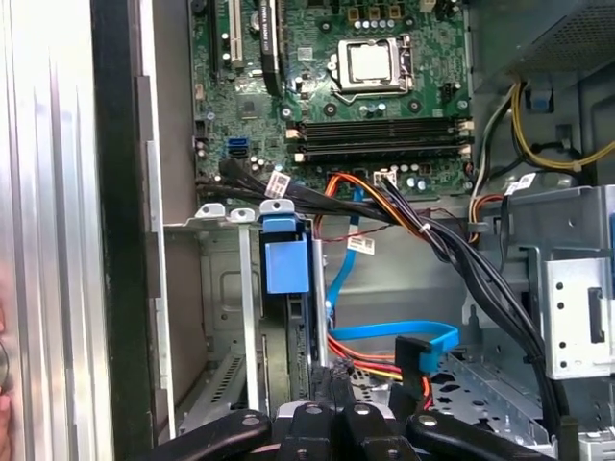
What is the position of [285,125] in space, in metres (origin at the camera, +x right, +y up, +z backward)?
(-0.018, 0.097, -0.334)

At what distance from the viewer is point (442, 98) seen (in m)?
0.335

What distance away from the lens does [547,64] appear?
29.1cm

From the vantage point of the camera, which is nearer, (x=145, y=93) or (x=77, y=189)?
(x=145, y=93)

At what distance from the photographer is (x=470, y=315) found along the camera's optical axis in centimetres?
29.4

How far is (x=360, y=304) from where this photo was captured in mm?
353

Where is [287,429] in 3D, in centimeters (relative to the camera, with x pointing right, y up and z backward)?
(-0.5, -5.6, -10.9)

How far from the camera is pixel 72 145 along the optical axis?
351 millimetres

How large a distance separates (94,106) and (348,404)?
17.0 centimetres

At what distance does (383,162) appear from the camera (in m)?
0.331

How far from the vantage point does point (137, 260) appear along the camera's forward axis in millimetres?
177

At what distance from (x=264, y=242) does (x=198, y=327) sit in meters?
0.158

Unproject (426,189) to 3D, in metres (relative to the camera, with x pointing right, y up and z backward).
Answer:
(0.106, 0.041, -0.336)

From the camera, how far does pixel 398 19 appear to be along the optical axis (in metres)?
0.335

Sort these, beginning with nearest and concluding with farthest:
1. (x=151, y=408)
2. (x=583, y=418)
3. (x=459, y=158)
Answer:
(x=151, y=408) < (x=583, y=418) < (x=459, y=158)

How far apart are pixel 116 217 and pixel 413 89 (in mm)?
271

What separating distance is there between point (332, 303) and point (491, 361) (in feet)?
0.508

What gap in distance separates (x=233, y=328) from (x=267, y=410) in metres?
0.155

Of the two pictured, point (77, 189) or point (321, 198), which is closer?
point (321, 198)

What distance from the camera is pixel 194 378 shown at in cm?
28.4

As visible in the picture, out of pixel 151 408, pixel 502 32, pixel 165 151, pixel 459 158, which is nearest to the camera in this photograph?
pixel 151 408

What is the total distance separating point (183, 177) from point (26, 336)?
0.729 ft

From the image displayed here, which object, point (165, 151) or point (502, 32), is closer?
point (165, 151)
